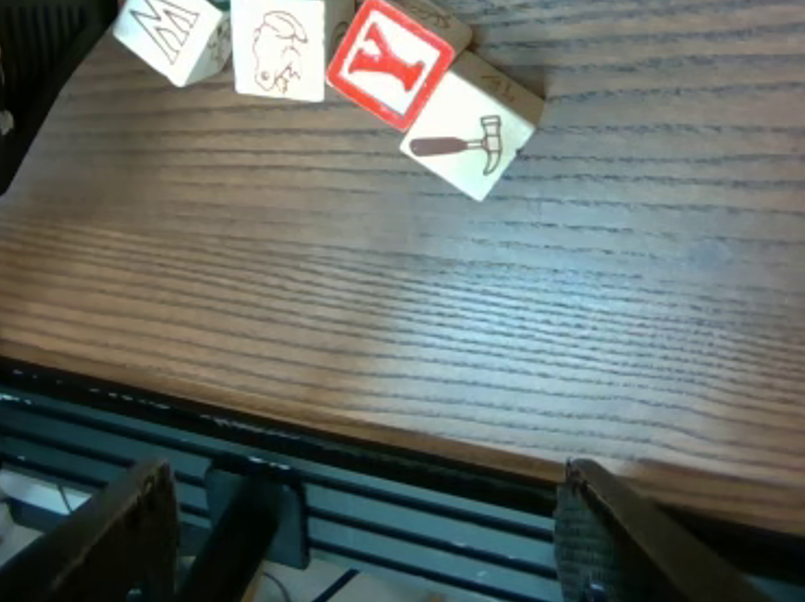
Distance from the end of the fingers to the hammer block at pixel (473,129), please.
13.2 centimeters
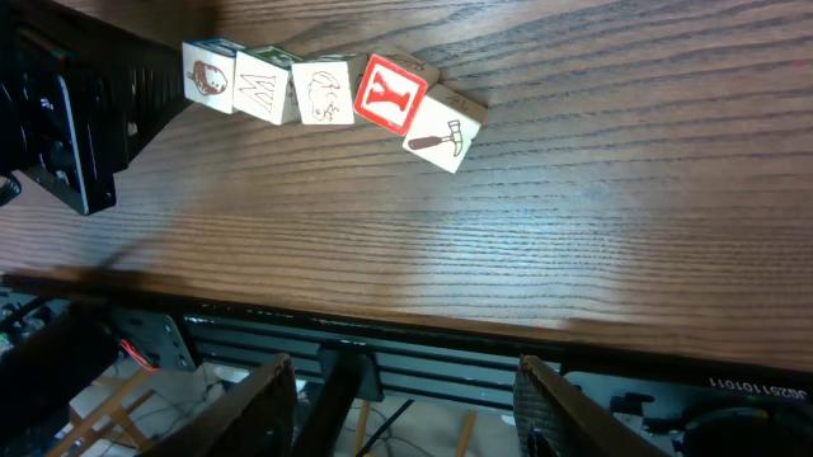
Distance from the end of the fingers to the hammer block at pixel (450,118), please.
13.3 centimeters
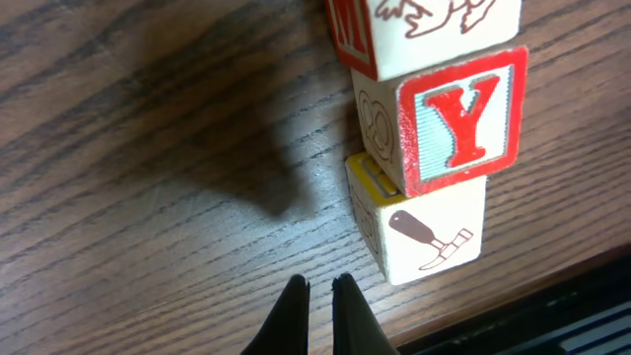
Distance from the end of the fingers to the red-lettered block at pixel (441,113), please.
6.1 centimeters
